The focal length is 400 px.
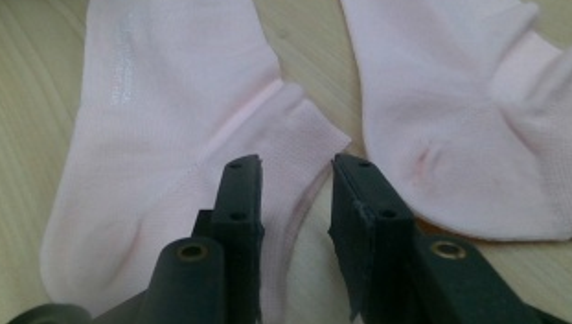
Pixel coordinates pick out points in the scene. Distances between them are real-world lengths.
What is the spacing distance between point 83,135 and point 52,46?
5.8 cm

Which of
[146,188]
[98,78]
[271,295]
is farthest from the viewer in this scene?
[98,78]

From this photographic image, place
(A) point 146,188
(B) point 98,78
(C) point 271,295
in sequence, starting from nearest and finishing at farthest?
(C) point 271,295
(A) point 146,188
(B) point 98,78

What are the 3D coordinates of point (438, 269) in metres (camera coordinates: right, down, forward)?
(0.024, 0.017, 0.064)

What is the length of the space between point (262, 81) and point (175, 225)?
6.7 cm

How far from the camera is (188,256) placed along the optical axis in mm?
68

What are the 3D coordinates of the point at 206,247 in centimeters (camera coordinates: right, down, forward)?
(-1.4, 1.5, 6.8)

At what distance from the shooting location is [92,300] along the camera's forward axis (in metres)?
0.110

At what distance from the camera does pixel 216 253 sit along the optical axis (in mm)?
67

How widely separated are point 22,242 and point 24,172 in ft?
0.091

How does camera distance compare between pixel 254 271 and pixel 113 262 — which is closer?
pixel 254 271

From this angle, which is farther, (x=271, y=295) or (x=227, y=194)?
(x=271, y=295)

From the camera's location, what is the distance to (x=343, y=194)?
8.9 centimetres

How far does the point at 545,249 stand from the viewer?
120 millimetres

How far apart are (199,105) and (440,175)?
0.291 feet

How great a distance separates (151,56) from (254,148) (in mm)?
68

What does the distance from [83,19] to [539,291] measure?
20.8 cm

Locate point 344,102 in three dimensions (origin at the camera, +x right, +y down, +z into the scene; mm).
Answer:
(22, -22, 152)

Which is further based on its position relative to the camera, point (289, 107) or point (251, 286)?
point (289, 107)

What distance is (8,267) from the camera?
118mm

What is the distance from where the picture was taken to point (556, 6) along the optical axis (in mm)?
180

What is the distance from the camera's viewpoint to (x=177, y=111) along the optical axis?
151mm

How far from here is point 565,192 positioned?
0.129m
